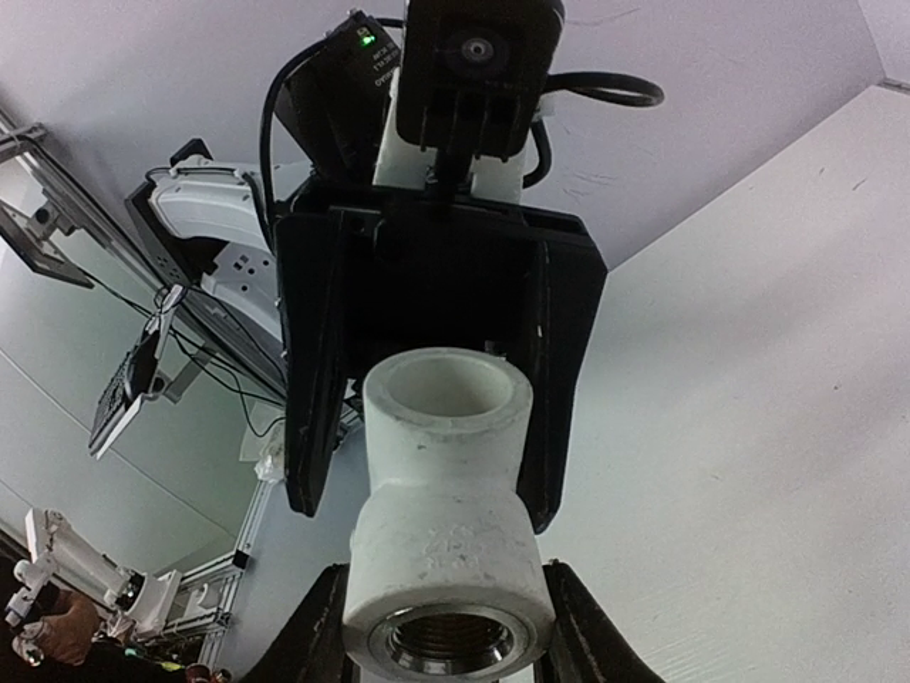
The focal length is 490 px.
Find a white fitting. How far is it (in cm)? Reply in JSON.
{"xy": [450, 601], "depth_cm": 6.7}
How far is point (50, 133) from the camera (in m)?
0.542
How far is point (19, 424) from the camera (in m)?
1.443
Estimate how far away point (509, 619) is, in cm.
7.0
